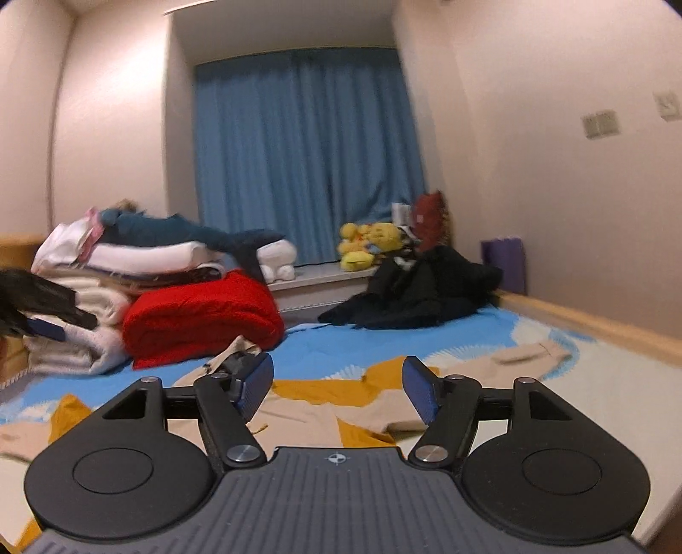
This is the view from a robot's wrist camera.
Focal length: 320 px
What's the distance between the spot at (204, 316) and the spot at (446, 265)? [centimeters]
84.2 cm
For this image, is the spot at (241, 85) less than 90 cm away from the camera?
No
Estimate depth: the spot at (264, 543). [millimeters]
34 mm
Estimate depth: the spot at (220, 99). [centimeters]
194.7 cm
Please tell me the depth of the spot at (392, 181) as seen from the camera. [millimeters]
2262 mm
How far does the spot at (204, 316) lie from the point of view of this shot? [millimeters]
947 mm
